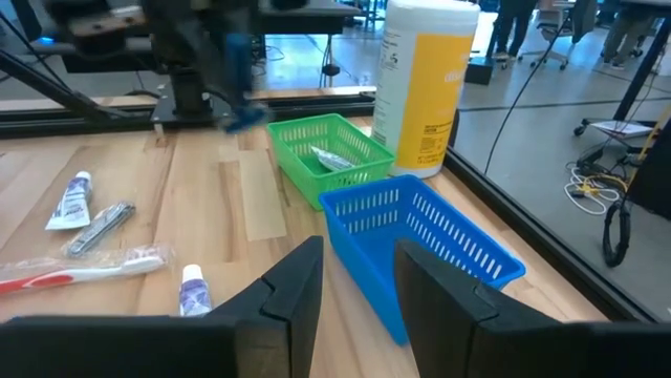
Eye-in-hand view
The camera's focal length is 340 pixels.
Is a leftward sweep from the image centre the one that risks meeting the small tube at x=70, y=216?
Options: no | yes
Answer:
yes
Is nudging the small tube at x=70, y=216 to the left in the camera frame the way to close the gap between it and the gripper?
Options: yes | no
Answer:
no
